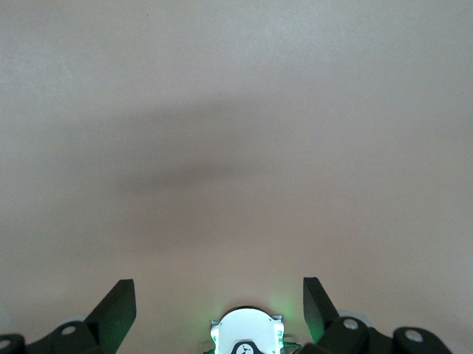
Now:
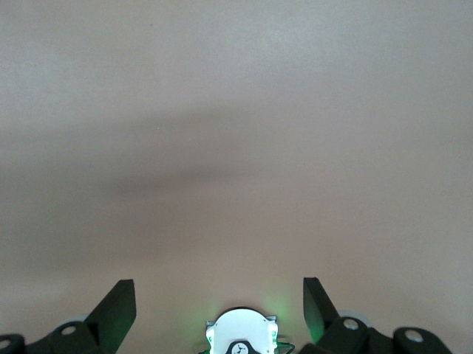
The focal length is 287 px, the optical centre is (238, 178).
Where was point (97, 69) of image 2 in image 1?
[92, 63]
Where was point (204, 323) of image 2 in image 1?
[208, 322]
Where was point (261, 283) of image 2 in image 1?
[267, 282]
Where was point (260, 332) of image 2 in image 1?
[265, 332]
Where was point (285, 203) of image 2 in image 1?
[291, 200]
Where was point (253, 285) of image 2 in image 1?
[258, 283]
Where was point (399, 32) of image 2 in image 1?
[412, 17]
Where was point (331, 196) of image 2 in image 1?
[338, 192]
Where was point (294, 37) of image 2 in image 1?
[299, 25]
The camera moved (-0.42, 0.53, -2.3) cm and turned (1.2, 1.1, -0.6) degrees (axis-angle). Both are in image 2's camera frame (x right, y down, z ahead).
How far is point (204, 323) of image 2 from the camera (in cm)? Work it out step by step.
Same point in image 1: (208, 322)
Lens distortion: small
With the camera's turn undone = (208, 322) rotated by (-1.2, -1.1, 0.6) degrees = (201, 330)
Parallax in y = 330 − 323 = 7 px, too small to triangulate
Depth ≈ 76.5 cm
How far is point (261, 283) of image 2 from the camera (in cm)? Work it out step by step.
Same point in image 1: (267, 282)
Lens distortion: small
With the camera's turn undone = (267, 282) rotated by (-1.2, -1.1, 0.6) degrees = (261, 289)
Parallax in y = 289 − 283 = 6 px, too small to triangulate
Depth ≈ 71.5 cm
